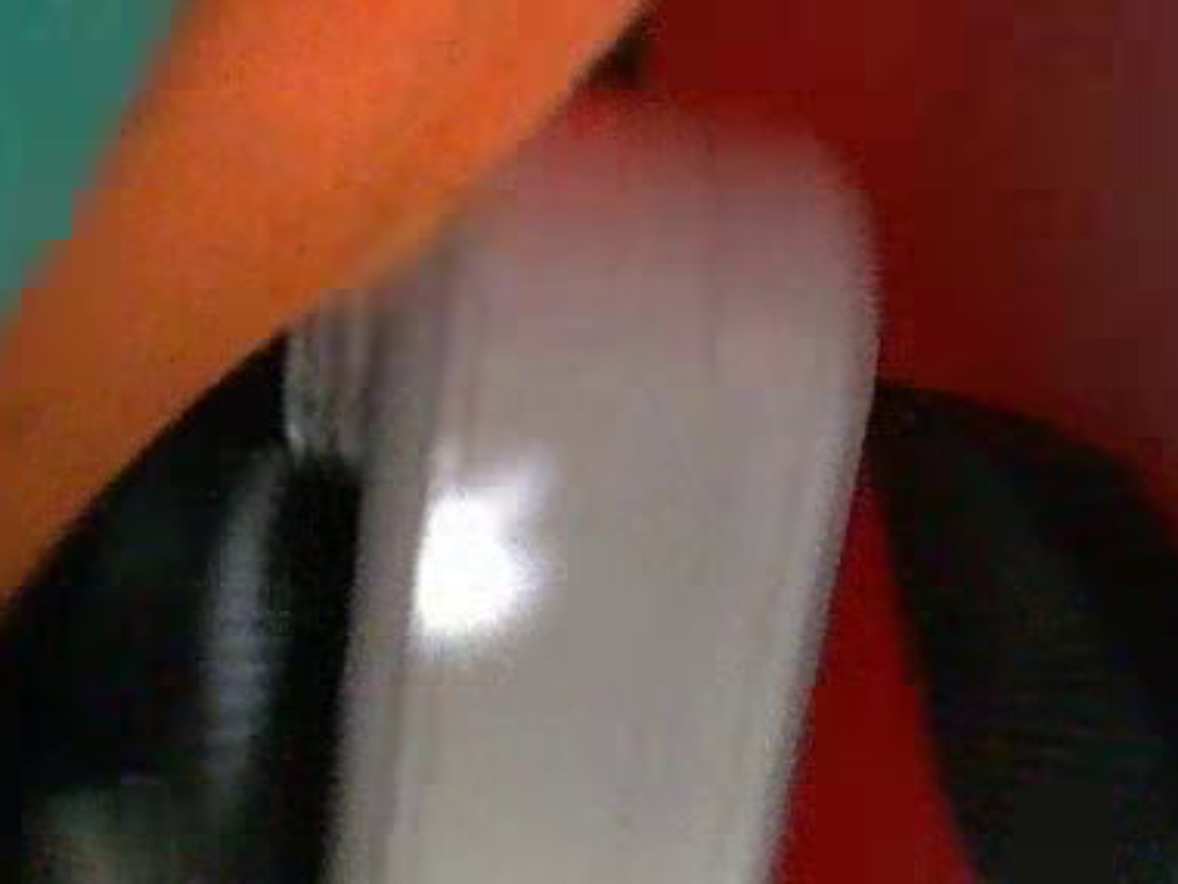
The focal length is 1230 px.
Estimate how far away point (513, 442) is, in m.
0.065
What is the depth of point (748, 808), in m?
0.071
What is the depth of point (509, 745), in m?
0.068
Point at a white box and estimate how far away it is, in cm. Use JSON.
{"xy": [581, 618], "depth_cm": 6.7}
